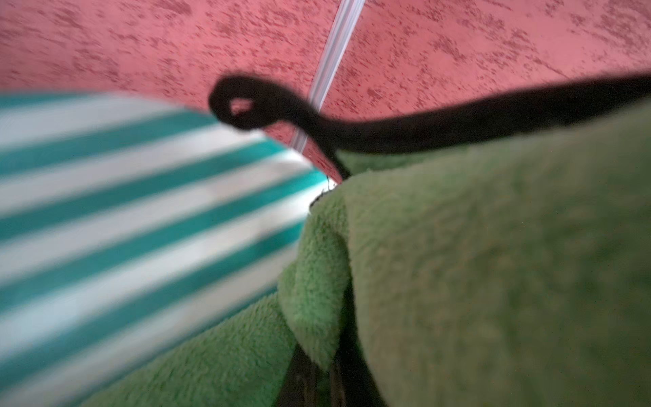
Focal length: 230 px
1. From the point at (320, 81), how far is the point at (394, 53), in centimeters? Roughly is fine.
19 centimeters
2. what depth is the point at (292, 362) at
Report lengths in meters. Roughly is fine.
0.07 meters
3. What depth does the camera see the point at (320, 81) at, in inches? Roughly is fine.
24 inches
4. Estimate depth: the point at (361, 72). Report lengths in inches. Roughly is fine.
22 inches
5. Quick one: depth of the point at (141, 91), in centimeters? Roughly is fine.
34 centimeters
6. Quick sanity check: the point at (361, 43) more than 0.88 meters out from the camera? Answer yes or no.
no
